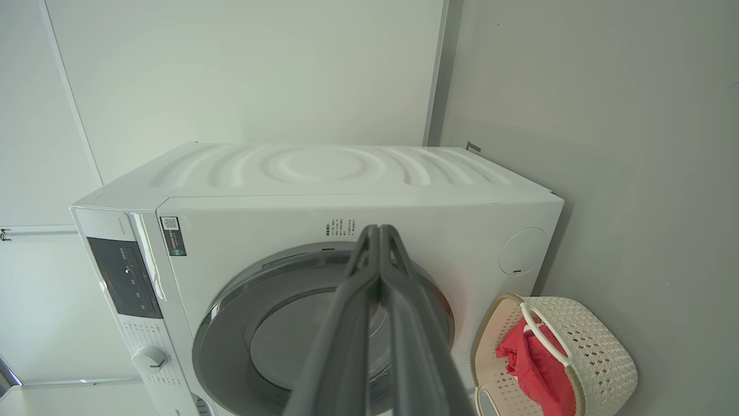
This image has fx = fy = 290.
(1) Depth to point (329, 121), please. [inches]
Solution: Roughly 35.8 inches.
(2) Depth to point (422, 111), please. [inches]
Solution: Roughly 36.7 inches.
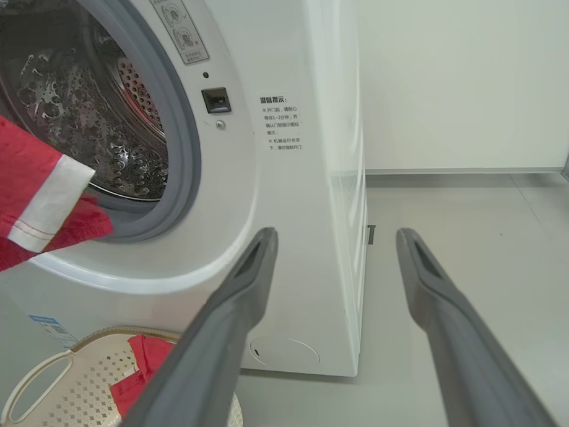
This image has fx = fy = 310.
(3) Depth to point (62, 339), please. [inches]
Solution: Roughly 22.7 inches.
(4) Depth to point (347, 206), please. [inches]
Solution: Roughly 14.0 inches.
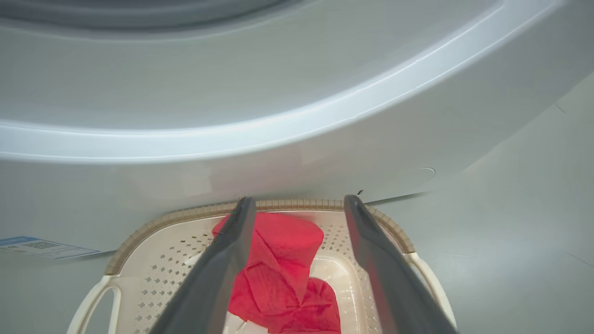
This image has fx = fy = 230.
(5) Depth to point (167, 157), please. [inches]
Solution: Roughly 5.0 inches.
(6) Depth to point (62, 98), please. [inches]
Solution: Roughly 3.9 inches.
